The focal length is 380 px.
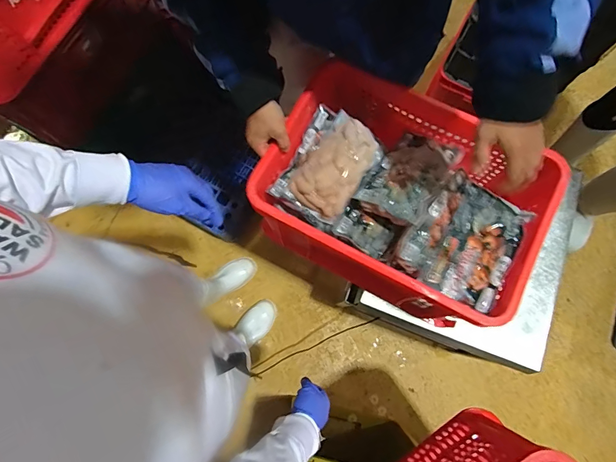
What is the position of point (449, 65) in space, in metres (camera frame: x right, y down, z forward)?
(0.461, -0.541, 1.226)

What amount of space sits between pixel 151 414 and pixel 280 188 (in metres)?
0.579

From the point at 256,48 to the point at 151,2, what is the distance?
20.12 inches

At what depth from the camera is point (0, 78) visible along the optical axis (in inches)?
31.72

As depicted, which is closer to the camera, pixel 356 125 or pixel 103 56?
pixel 356 125

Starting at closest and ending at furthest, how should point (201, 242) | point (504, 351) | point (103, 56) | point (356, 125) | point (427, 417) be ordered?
point (356, 125) < point (504, 351) < point (103, 56) < point (427, 417) < point (201, 242)

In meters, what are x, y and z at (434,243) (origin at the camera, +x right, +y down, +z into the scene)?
(0.245, 0.025, 0.726)

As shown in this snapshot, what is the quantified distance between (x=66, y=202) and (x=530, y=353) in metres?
0.930

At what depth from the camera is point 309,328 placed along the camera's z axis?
1.328 metres

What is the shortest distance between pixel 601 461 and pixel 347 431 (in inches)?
33.21

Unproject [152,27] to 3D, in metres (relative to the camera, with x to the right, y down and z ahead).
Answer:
(-0.424, -0.555, 1.026)

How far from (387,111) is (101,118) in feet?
2.894

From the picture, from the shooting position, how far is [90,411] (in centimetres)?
18.6

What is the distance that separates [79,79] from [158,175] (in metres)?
0.743

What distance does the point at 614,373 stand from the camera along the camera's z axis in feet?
4.173

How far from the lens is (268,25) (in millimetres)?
717

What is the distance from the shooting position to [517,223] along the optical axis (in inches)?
27.44

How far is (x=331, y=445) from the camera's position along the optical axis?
1284 millimetres

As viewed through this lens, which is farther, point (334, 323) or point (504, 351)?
point (334, 323)

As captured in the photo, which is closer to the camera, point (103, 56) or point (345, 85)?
point (345, 85)

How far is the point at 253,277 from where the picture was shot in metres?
1.400

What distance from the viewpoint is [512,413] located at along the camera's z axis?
1244 mm

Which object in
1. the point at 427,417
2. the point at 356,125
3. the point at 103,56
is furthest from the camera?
the point at 427,417
